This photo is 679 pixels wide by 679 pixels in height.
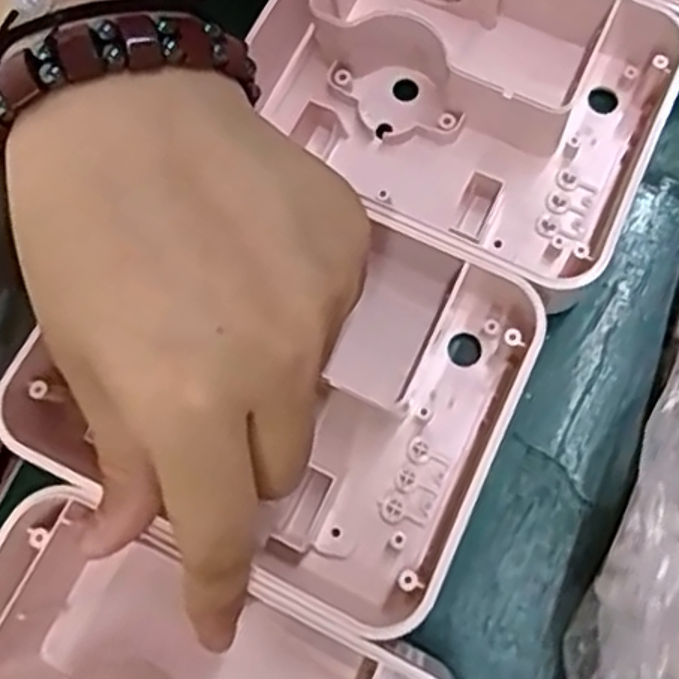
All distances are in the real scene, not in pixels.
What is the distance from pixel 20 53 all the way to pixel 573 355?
180 millimetres

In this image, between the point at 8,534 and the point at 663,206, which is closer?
the point at 8,534

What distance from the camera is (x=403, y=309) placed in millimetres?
284

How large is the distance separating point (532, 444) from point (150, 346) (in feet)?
0.440

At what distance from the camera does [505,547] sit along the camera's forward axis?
10.61 inches

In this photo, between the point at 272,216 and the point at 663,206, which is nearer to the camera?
the point at 272,216

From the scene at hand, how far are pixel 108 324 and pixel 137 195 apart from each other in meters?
0.027

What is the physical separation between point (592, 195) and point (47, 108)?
169 mm

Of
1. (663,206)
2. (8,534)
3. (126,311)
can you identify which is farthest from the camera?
(663,206)

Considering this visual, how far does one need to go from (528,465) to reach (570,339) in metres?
0.040

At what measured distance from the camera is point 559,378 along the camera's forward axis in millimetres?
274

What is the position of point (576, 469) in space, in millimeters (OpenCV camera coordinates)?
(72, 38, 269)

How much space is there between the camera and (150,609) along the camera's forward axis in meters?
0.272

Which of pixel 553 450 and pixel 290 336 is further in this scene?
pixel 553 450

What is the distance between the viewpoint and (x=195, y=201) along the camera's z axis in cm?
19.0

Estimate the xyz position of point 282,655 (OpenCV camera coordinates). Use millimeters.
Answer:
(-14, 86, 274)

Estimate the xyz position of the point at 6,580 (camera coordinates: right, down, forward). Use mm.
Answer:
(-84, 59, 252)

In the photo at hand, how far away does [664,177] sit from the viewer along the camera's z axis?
0.280 metres

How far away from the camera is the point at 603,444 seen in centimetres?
26.9

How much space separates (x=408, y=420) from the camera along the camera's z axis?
27.2 cm

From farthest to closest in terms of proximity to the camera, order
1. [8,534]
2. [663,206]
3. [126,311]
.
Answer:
[663,206] > [8,534] > [126,311]

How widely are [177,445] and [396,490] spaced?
0.096 metres

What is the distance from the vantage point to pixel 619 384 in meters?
0.272
